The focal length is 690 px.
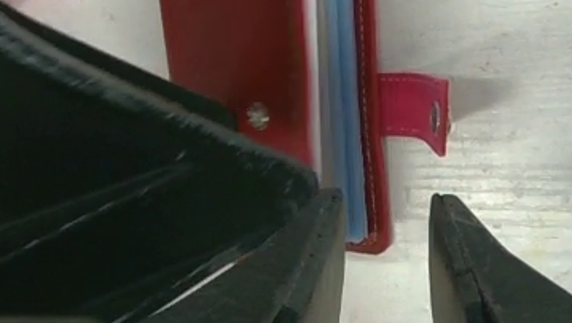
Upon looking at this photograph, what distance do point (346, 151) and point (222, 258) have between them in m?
0.081

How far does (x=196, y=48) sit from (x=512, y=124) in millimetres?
105

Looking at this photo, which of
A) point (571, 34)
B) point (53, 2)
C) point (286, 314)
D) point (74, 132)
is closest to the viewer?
point (286, 314)

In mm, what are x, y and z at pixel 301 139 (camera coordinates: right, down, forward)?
(6, -7, 218)

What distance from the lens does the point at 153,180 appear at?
14.6 centimetres

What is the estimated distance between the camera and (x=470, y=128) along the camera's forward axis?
0.217 metres

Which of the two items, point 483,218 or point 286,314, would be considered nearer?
point 286,314

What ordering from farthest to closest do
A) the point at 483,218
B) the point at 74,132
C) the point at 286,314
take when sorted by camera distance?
the point at 483,218, the point at 74,132, the point at 286,314

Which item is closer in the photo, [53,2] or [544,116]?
[544,116]

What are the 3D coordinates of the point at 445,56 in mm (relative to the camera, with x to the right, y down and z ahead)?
(51, -34, 216)

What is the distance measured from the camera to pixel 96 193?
141 mm

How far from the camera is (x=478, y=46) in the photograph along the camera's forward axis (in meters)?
0.209

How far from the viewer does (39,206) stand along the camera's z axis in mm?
137

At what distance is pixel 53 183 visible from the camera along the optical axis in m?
0.137

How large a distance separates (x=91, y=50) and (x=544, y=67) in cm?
13.7

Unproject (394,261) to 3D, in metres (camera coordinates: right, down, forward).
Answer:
(0.039, 0.035, 0.243)

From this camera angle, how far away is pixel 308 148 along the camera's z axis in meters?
0.219

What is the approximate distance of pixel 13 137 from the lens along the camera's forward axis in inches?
5.18

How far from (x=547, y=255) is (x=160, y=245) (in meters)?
0.126

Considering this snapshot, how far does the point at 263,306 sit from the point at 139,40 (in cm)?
21.2

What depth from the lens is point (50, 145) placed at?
13.5 cm

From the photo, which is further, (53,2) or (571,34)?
(53,2)

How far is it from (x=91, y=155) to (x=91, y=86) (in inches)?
0.53
